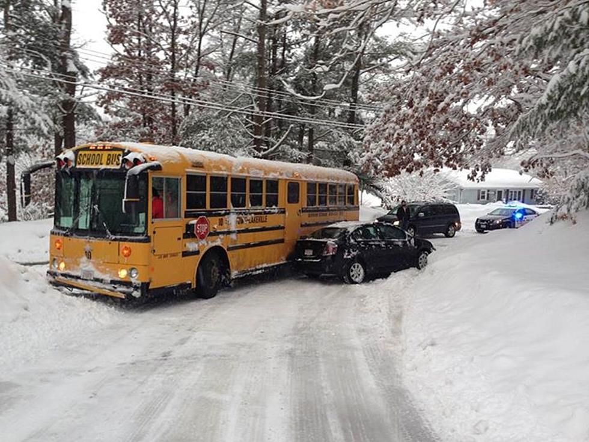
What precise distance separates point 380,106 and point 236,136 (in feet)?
21.1

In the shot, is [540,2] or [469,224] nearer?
[540,2]

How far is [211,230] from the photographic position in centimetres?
1096

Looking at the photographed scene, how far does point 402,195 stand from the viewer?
46.9 m

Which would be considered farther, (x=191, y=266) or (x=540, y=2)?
(x=191, y=266)

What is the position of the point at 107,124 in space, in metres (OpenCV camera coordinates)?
(-9.88, -5.07, 28.08)

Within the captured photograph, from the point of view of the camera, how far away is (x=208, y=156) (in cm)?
1102

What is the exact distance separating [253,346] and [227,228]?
4400 millimetres

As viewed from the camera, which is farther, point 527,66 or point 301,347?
point 527,66

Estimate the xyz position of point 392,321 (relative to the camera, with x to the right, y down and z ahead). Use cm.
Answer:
(166, 170, 901)

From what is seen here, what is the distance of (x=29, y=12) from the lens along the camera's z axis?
875 inches

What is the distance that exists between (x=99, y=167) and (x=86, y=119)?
686 inches

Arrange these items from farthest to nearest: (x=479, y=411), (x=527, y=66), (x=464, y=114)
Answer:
(x=464, y=114) > (x=527, y=66) > (x=479, y=411)

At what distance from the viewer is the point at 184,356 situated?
6.94 meters

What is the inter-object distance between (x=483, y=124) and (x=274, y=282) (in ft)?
20.2

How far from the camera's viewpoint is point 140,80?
26.9 m

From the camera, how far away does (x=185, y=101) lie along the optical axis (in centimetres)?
2455

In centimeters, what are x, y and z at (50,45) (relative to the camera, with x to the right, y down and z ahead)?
(-1001, -721, 2186)

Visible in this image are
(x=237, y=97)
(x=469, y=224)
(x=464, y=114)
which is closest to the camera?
(x=464, y=114)

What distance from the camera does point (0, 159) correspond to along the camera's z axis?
76.3ft

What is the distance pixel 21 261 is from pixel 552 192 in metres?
39.7

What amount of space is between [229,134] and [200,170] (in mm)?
12303

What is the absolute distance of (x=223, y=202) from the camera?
11.4m
